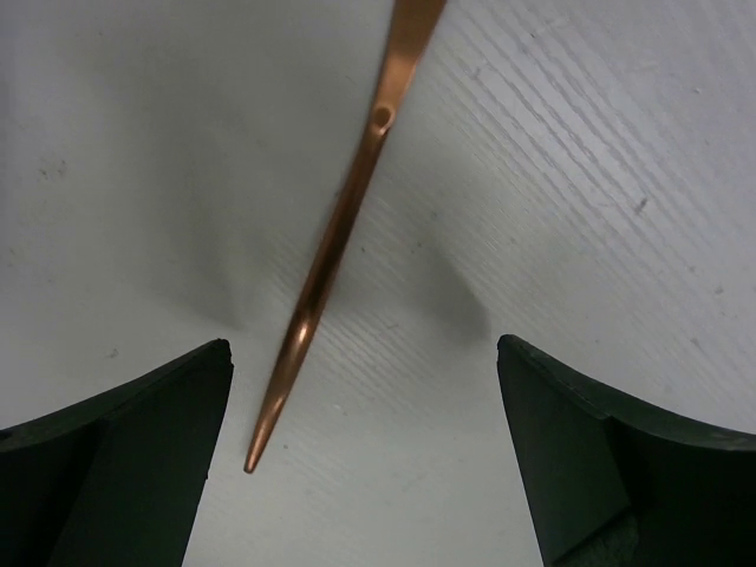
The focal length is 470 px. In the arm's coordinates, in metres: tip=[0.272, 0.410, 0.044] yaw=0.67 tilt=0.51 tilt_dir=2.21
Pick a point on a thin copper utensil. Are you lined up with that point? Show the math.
Thin copper utensil: pixel (416, 17)
Where the gripper would land: (364, 330)
Offset right in the image ~ 0.016 m
Offset up in the image ~ 0.093 m
Image right, in the arm's axes = (cos(yaw), sin(yaw)) = (cos(0.67), sin(0.67)) = (0.784, 0.621)
Image up, in the arm's axes = (-sin(yaw), cos(yaw)) = (-0.621, 0.784)
Move = offset right * image right + offset up * image up = 0.016 * (0.784, 0.621) + 0.093 * (-0.621, 0.784) = (-0.045, 0.083) m
Target = tip + move = (0.272, 0.410) + (-0.045, 0.083) = (0.227, 0.493) m
Length of the move = sqrt((-0.045)**2 + 0.083**2) = 0.094 m
Lined up (within 0.02 m)? 0.094 >= 0.02, so no
